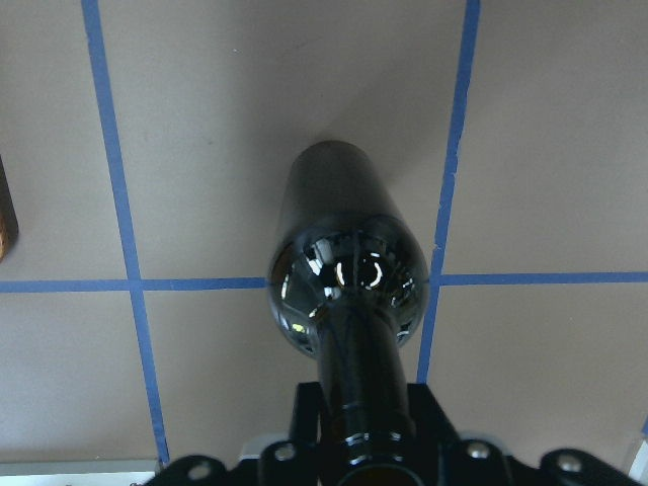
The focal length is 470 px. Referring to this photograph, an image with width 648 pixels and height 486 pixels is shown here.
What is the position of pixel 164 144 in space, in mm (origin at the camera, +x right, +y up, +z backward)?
(-113, 70, -327)

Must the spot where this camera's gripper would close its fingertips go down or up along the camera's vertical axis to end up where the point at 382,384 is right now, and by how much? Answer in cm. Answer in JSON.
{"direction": "up", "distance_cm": 1.8}

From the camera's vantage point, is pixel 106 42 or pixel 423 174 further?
pixel 423 174

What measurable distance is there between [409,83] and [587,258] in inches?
8.32

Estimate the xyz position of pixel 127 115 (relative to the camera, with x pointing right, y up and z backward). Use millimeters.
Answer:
(-135, 87, -317)

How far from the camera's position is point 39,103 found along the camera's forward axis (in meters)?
0.31

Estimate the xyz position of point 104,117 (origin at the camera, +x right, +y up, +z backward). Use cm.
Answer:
(-15.0, 8.6, -31.7)

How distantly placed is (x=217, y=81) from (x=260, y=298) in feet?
0.56

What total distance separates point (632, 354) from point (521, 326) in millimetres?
118

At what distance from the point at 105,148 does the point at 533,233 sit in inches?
12.87

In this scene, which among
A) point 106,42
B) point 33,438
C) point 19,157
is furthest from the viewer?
point 33,438

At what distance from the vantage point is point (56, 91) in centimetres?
30.8

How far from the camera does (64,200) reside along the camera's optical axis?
339mm

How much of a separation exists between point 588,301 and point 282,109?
30.5 cm

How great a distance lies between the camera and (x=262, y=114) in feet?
1.06

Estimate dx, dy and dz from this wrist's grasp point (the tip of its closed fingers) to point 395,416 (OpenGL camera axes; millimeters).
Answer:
(6, 12, 37)

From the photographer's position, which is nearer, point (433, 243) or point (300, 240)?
point (300, 240)

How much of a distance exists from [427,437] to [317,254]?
0.267 feet

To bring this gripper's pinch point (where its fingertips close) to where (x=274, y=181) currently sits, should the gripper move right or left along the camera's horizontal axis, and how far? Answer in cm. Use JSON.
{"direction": "left", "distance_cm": 5.0}

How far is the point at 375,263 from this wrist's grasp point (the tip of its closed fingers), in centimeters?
5.5

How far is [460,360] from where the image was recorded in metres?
0.42

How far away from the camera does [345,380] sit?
0.14 m

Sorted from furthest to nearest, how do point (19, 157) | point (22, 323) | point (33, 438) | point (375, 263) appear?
point (33, 438)
point (22, 323)
point (19, 157)
point (375, 263)

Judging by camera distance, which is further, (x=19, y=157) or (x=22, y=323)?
(x=22, y=323)

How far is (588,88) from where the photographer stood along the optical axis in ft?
1.08

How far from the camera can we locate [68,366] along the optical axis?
0.40m

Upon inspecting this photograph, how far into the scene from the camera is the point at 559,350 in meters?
0.43
